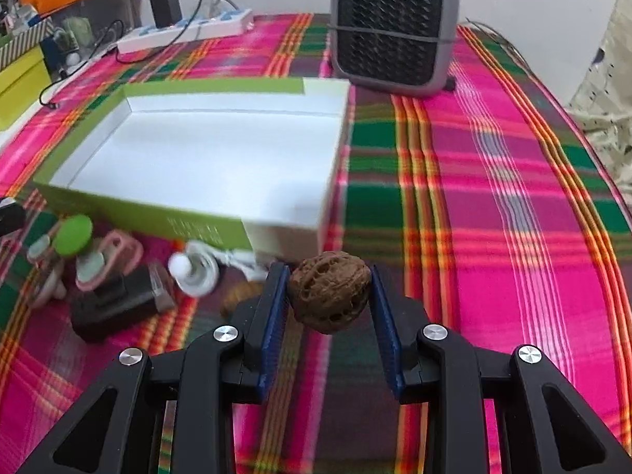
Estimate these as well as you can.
Q1. If a second camera were placed far out along the first camera's view direction, facing back at it, which object would it see as closer, the brown walnut or the grey fan heater?
A1. The grey fan heater.

Q2. Would sliding the brown walnut rightward in the image start closing the horizontal gap to the black block seen at (x=121, y=302)?
A2. No.

Q3. Would someone who claims the black block seen at (x=121, y=302) lies left of the image centre be mistaken?
A3. No.

Q4. In a depth map from this camera where larger values mean farther, would the brown walnut have a larger value than the grey fan heater?
A4. No.

